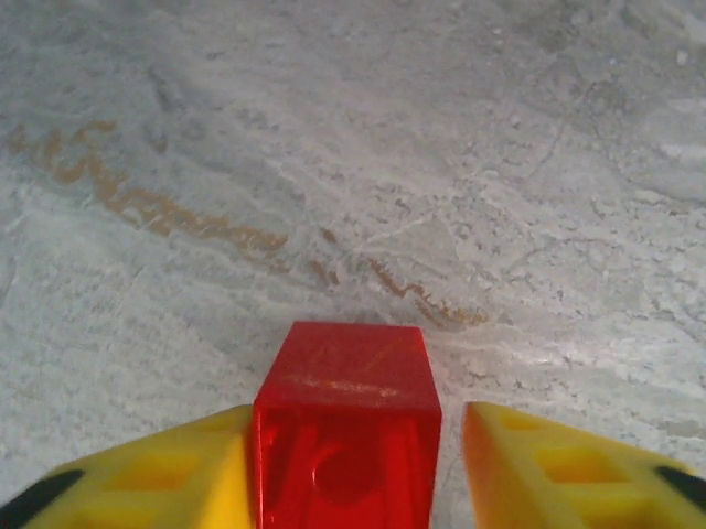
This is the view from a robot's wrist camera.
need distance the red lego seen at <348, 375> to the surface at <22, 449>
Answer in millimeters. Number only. 112
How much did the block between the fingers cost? Can't tell from the photo
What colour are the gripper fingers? Mostly yellow, with dark parts
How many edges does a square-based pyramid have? A square-based pyramid has eight edges.
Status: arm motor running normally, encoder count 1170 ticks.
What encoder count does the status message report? The status message reports an encoder count of 1170 ticks.
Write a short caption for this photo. Gripper view of a block on a stone-like surface
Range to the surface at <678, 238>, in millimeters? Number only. 104
